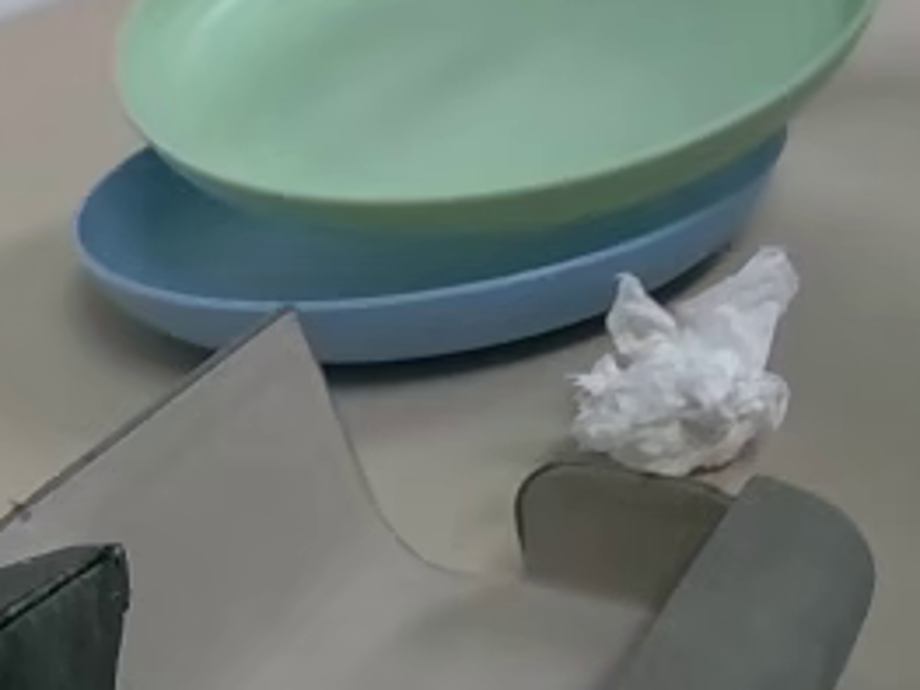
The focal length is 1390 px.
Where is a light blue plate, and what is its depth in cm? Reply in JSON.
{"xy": [547, 288], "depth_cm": 30.1}
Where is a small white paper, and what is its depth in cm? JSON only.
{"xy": [687, 394], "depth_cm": 26.0}
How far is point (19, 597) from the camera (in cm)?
8.6
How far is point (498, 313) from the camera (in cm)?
30.1
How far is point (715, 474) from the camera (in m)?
0.254
